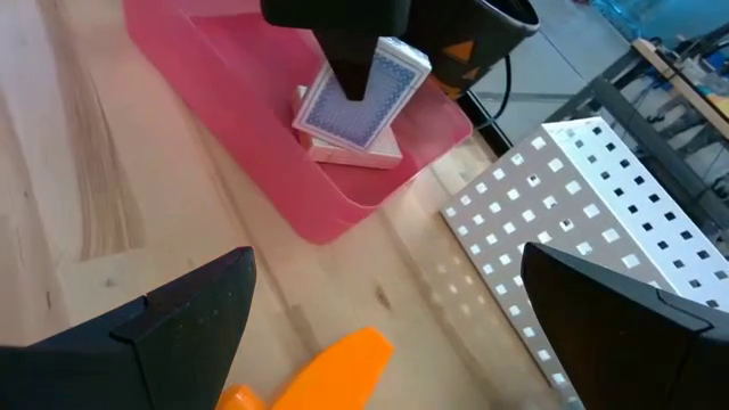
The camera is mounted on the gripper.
- Tell me the along-axis distance from the gripper's tips to the blue box at 367,101.
(a) 278 mm
(b) 185 mm
(c) 123 mm
(d) 82 mm
- b
- What left-right and up-down translation of the end effector aligns it with the blue box at 367,101, leaving depth alone?
(a) 8 mm left, 29 mm down
(b) 8 mm left, 29 mm up
- b
